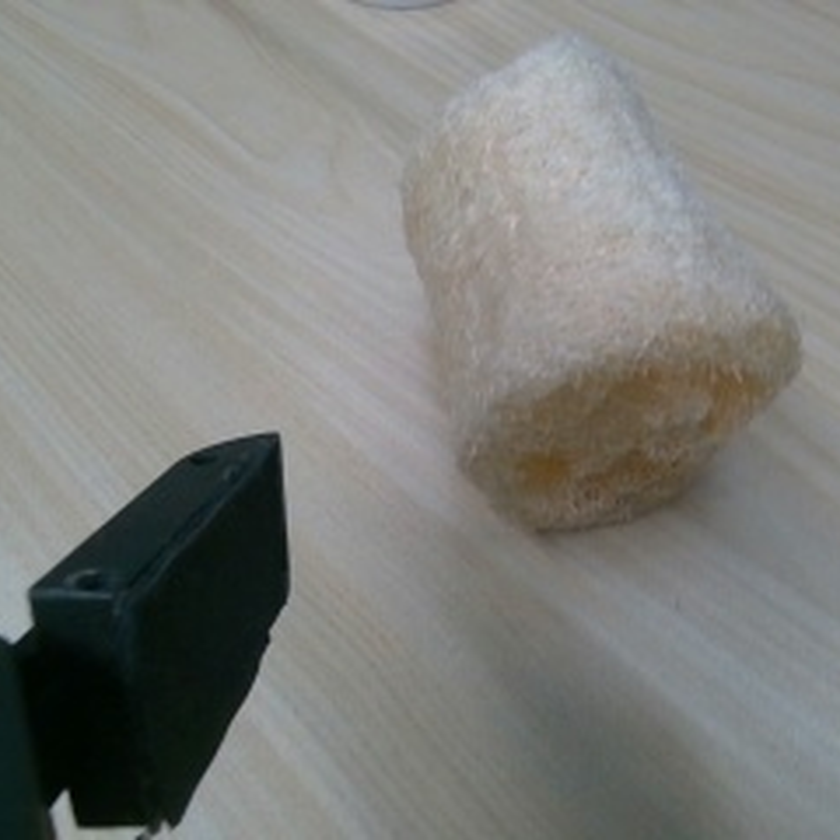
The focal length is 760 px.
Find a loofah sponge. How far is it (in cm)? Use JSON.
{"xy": [589, 351], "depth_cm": 11.5}
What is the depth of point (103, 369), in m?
0.184
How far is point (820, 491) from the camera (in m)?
0.168
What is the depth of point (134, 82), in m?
0.239
